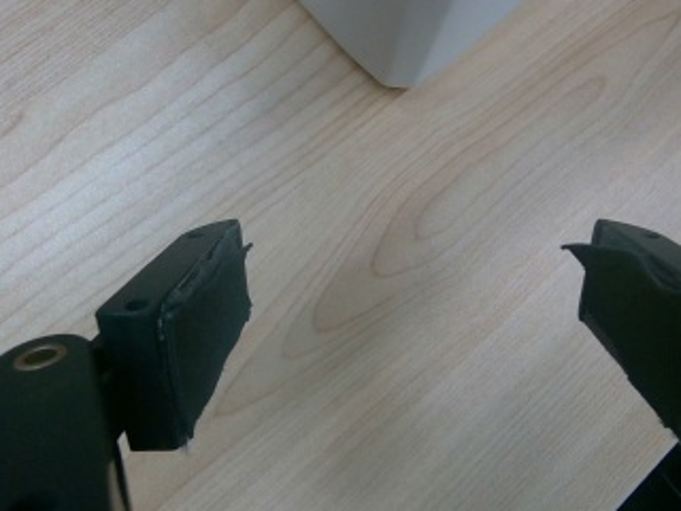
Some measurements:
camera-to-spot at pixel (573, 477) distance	17.3 cm
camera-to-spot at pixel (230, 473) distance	17.1 cm
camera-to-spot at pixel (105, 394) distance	7.1 cm
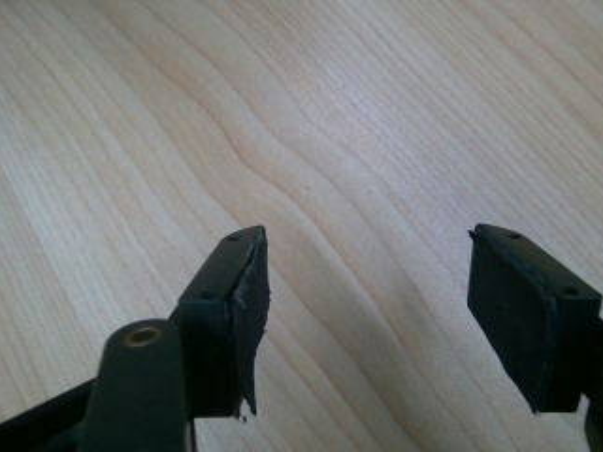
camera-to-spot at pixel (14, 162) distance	14.9 cm
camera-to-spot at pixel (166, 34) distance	15.9 cm
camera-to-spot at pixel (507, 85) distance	14.4 cm
